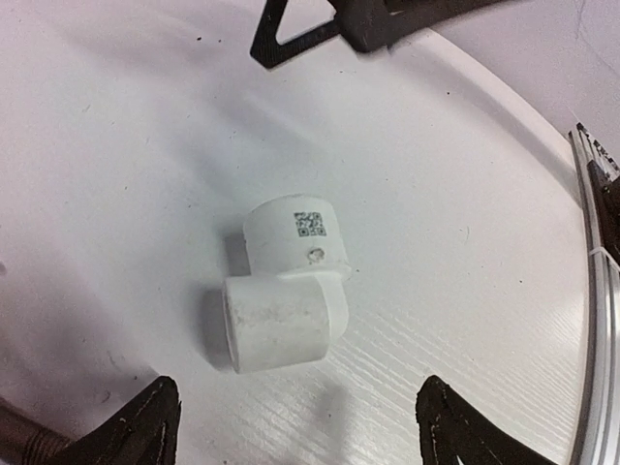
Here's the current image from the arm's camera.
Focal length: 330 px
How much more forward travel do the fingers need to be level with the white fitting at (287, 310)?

16 mm

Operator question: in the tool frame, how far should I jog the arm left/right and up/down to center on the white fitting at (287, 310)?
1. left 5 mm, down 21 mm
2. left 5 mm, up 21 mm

2

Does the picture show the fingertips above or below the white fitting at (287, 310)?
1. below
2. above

1

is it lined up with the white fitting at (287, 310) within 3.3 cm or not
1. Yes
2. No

1

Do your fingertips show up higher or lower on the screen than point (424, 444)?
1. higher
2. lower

1

